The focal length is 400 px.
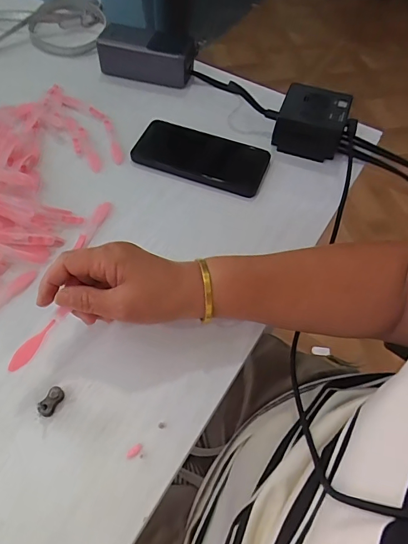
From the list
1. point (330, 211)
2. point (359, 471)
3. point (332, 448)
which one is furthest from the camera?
point (330, 211)

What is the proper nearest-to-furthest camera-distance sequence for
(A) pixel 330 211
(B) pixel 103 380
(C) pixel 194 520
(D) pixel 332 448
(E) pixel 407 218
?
(D) pixel 332 448, (B) pixel 103 380, (C) pixel 194 520, (A) pixel 330 211, (E) pixel 407 218

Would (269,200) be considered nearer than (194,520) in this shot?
No

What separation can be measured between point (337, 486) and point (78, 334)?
0.766ft

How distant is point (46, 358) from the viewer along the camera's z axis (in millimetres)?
344

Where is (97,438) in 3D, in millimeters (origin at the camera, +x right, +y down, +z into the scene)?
(-85, 132, 316)

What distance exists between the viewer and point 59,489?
29.8 centimetres

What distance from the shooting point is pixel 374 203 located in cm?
143.6

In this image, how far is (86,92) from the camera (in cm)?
56.4

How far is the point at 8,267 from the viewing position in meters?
0.389

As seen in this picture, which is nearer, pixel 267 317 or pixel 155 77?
pixel 267 317

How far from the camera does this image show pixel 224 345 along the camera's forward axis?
14.17 inches

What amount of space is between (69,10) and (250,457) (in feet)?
2.217

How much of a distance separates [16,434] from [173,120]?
0.397 metres

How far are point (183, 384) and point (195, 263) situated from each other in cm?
10.4

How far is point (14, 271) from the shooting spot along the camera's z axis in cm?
38.6

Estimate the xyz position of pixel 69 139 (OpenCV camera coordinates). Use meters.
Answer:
(-0.169, -0.166, 0.487)

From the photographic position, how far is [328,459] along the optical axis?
0.296 m

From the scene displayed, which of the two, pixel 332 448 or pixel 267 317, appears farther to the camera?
pixel 267 317

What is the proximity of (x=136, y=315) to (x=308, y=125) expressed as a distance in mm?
309

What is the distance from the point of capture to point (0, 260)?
1.270 feet

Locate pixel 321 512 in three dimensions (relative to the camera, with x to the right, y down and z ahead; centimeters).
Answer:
(7.4, 15.3, 26.1)

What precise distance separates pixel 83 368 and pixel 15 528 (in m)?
0.121
